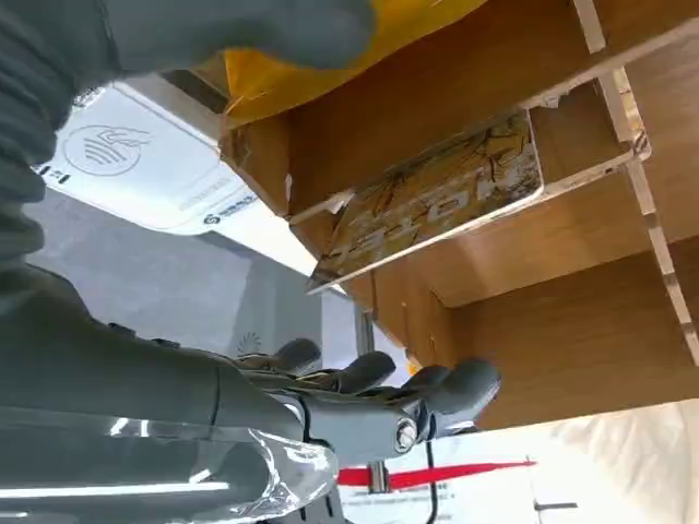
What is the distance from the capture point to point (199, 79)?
7.94 inches

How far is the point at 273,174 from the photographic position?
162mm

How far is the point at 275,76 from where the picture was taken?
0.148 meters

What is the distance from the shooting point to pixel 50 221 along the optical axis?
1625 millimetres

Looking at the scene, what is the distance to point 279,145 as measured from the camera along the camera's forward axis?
16.9cm
